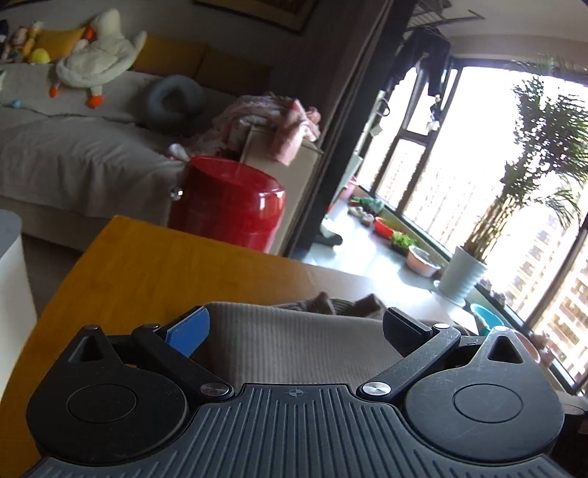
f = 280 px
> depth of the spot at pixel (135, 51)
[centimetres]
100.8 centimeters
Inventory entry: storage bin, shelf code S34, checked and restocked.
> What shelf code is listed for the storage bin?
Shelf code S34
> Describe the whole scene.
A gripper faces a grey piece of fabric on a brown wooden surface. Behind it are a grey couch or bed with soft toys, a shiny red container and a pile of pink fabric. To the right, a bright balcony with large windows holds several potted plants, and tall buildings are visible outside.
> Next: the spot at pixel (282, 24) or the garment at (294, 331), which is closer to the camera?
The garment at (294, 331)
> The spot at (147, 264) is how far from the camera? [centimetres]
25.1 centimeters
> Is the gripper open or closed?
The gripper is open, with its two jaws spread wide apart.
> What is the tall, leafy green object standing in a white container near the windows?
It is a potted plant.
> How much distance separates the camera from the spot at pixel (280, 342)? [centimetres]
19.5 centimeters
